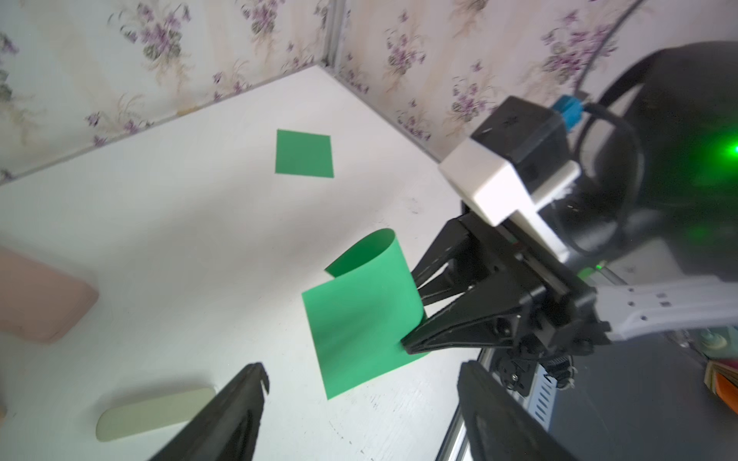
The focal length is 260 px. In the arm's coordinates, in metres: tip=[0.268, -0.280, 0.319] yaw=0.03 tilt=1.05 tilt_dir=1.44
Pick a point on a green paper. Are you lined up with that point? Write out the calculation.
Green paper: at (365, 309)
Where the gripper would land if lowered straight down: (339, 380)
Gap right in the image: about 0.010 m
Gap up in the image: about 0.032 m
Image right, in the arm's axes = (cos(yaw), sin(yaw)) = (cos(0.03), sin(0.03)) = (1.000, 0.030)
Image up, in the arm's axes = (-sin(yaw), cos(yaw)) = (-0.030, 1.000)
Move = gap right * image right + gap up * image up = 0.010 * (1.000, 0.030) + 0.032 * (-0.030, 1.000) = (0.009, 0.032) m
Goal = tip + move = (0.268, -0.280) + (0.009, 0.032) = (0.277, -0.248) m
Distance to move = sqrt(0.009^2 + 0.032^2) = 0.033 m
Lined up (within 0.02 m)? 0.033 >= 0.02, so no
